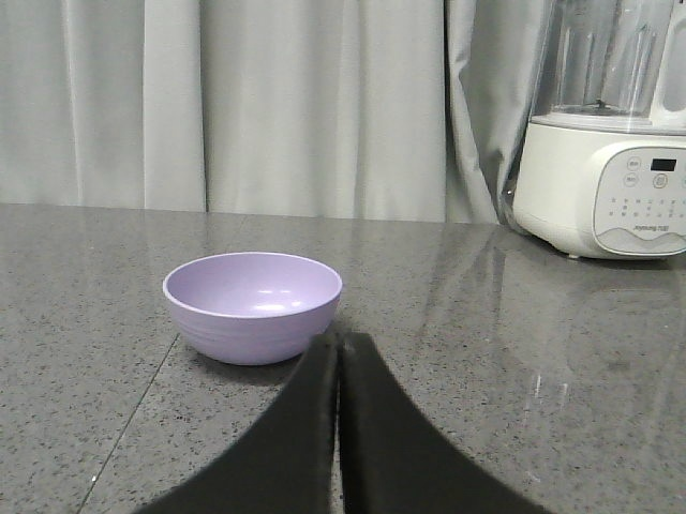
> How far in the gripper's pointing direction does the bowl lie beyond the fingertips?
A. 58.7 cm
B. 30.1 cm
B
> The bowl, relative to the gripper: left side or right side?
A. right
B. left
B
